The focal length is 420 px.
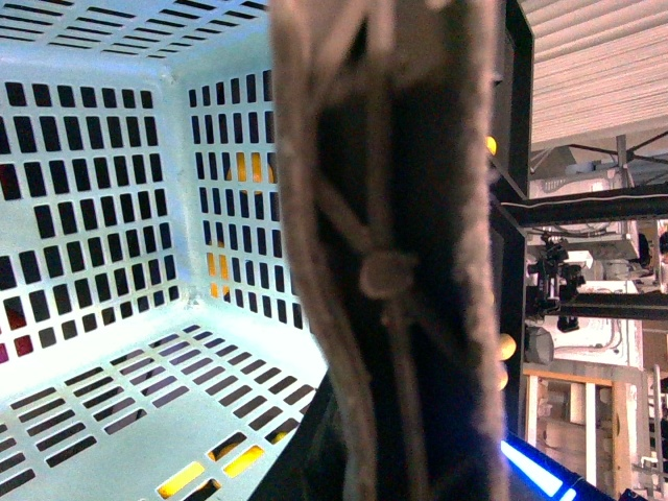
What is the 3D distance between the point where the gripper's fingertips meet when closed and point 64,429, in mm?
226

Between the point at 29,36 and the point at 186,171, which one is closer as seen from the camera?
the point at 29,36

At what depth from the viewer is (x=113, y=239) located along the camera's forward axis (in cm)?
29.8

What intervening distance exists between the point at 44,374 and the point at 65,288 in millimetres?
58

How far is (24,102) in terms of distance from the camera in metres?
0.241

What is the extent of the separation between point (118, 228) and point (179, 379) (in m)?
0.116

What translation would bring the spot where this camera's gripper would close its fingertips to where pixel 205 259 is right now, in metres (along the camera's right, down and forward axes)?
(-0.113, -0.018, 0.237)

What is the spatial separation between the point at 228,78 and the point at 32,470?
0.243 meters

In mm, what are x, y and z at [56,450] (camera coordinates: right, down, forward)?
(-147, 103, 219)

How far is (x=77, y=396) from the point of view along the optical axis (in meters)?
0.267

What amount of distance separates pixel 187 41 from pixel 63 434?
0.237 m

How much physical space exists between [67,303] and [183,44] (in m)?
0.186

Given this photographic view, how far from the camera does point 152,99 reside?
298mm

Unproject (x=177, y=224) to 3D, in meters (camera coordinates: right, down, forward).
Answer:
(-0.123, -0.025, 0.330)

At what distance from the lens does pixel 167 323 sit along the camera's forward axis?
0.337 meters

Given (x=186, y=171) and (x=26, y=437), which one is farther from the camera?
(x=186, y=171)

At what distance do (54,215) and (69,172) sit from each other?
2.9 centimetres

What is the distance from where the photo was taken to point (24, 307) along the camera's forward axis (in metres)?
0.262

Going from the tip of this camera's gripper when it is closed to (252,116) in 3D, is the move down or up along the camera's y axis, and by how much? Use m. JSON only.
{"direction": "up", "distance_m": 0.109}

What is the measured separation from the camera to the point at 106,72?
270 mm

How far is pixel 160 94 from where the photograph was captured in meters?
0.298

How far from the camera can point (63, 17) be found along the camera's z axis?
0.645 ft

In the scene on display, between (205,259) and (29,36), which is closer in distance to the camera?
(29,36)

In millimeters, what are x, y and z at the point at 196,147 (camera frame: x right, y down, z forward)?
(-100, -79, 305)
